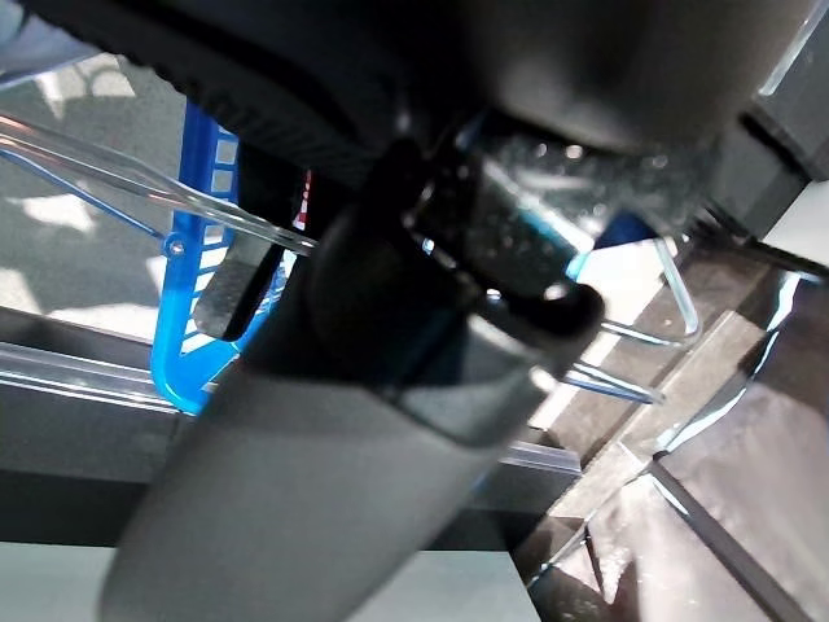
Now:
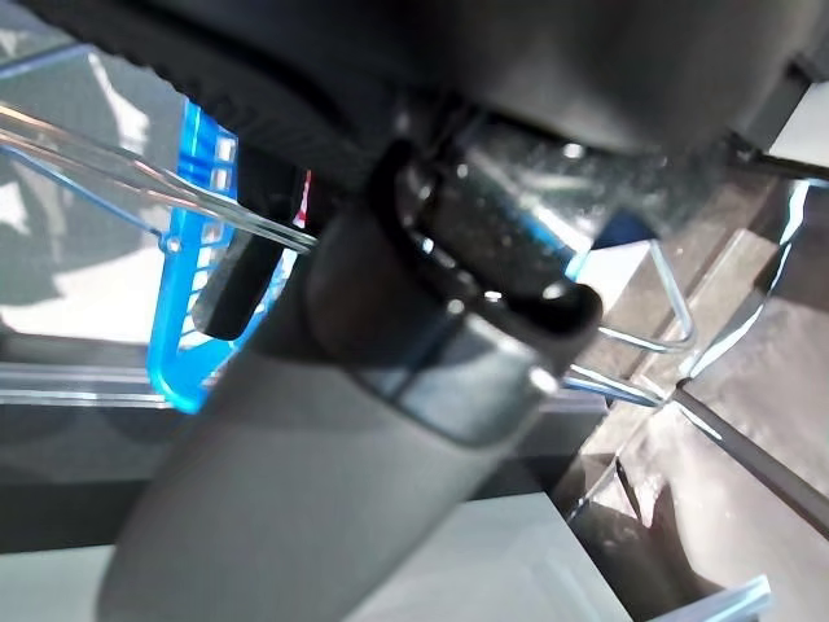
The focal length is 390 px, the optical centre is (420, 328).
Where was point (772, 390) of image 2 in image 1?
[747, 476]
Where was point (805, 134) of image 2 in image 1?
[799, 229]
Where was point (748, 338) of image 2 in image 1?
[727, 420]
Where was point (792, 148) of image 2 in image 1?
[785, 240]
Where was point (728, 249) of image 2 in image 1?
[715, 328]
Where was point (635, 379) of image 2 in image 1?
[611, 444]
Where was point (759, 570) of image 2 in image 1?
out of view
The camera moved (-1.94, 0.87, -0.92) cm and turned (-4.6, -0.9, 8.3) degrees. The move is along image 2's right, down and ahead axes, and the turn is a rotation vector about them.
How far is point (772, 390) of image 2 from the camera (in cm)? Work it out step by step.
Match in image 1: (747, 476)
Lens distortion: small
Corrected for the turn = (747, 476) rotated by (4.6, 0.9, -8.3) degrees = (766, 395)
Shift in x = 766 - 772 = -6 px, too small to triangulate
Estimated depth ≈ 81.6 cm
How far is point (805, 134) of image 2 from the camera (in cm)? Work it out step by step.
Match in image 1: (799, 229)
Lens distortion: small
Corrected for the turn = (799, 229) rotated by (4.6, 0.9, -8.3) degrees = (801, 136)
Shift in x = 801 - 805 = -4 px, too small to triangulate
Estimated depth ≈ 60.3 cm
